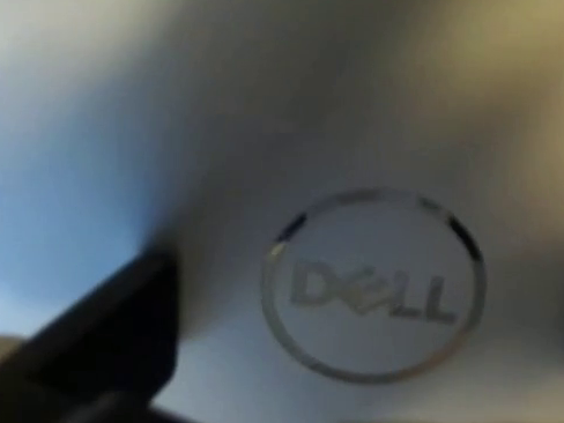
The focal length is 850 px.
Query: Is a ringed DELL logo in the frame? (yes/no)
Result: yes
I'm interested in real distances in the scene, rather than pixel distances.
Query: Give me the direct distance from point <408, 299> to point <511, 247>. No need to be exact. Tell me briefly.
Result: About 2 cm, straight-line.
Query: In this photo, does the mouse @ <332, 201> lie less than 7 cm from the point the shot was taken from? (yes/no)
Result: The camera can't see the mouse from here.
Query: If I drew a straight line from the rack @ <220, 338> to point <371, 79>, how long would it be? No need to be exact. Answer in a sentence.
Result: I can't see the rack here.
